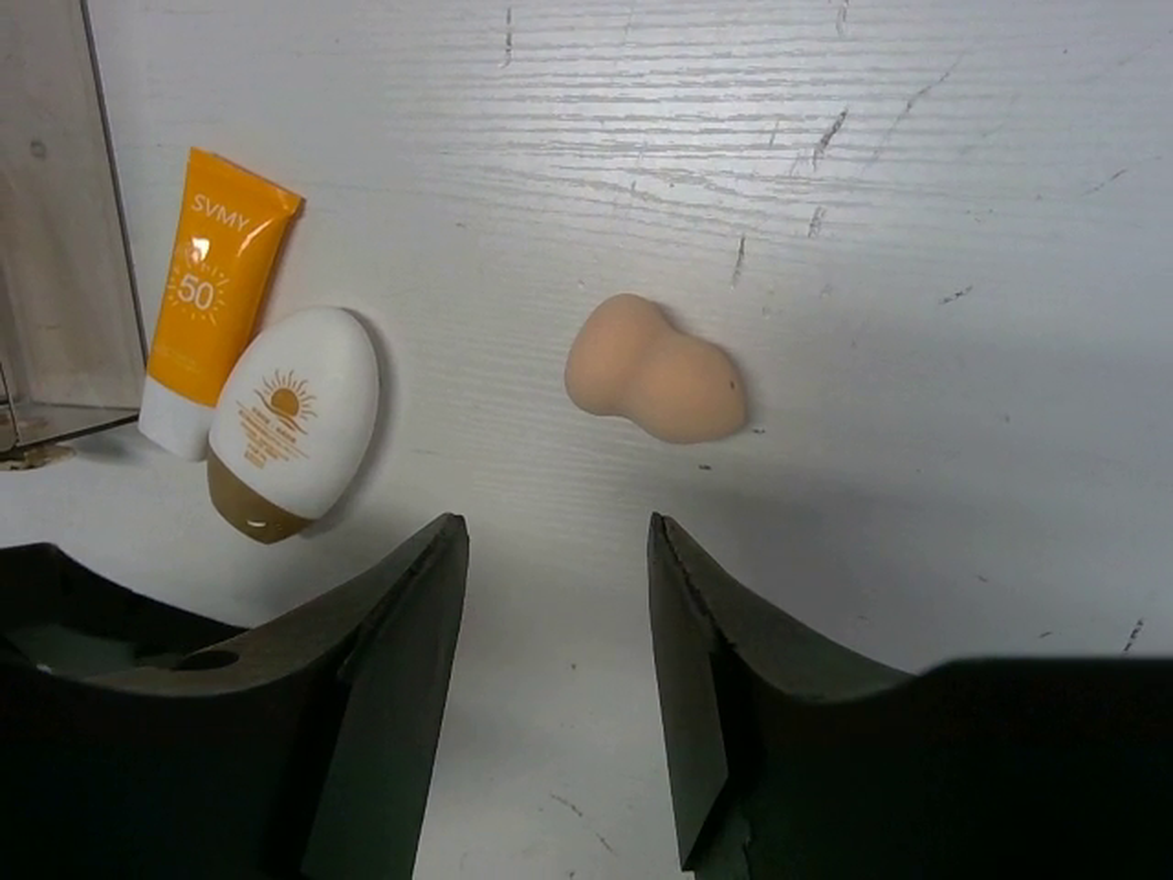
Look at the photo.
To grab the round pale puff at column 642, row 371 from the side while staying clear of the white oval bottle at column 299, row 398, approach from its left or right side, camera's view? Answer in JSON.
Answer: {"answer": "right"}
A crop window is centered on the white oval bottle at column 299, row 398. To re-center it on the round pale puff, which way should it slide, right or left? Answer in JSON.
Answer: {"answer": "right"}
